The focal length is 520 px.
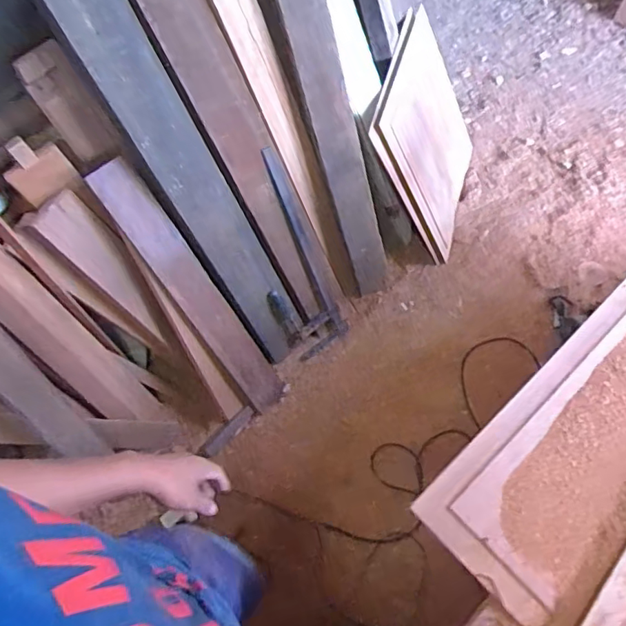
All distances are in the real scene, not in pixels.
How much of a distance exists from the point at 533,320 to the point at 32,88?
1.548m

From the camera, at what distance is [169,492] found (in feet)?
2.172

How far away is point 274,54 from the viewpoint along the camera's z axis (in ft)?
4.276

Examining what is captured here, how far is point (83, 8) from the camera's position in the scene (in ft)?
3.425

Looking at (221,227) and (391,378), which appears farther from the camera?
(391,378)

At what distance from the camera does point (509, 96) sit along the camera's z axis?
2.380 m

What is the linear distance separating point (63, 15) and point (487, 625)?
4.312 feet

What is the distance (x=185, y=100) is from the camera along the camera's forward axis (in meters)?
1.246

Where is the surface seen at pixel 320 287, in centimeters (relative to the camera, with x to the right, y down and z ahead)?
(2.6, -8.1, 167.4)

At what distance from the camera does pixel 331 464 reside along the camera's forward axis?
157.3 cm

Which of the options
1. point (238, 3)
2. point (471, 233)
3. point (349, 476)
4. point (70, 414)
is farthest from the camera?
point (471, 233)

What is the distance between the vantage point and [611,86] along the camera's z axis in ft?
7.777

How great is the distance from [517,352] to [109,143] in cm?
132.8

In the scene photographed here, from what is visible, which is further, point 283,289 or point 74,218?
point 283,289

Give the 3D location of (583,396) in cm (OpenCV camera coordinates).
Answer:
(44.2, 13.6, 84.9)

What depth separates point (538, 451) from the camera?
81.3 centimetres

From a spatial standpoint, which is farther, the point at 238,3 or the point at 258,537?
the point at 258,537

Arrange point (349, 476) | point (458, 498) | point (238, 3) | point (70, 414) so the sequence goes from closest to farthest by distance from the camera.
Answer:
point (458, 498) < point (238, 3) < point (70, 414) < point (349, 476)

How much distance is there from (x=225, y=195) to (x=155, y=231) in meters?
0.206

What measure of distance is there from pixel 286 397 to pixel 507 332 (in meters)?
0.758

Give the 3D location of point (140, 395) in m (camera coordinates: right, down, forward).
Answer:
(-0.519, 0.248, 1.564)

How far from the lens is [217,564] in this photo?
2.714 ft

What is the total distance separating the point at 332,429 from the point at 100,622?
4.517 feet
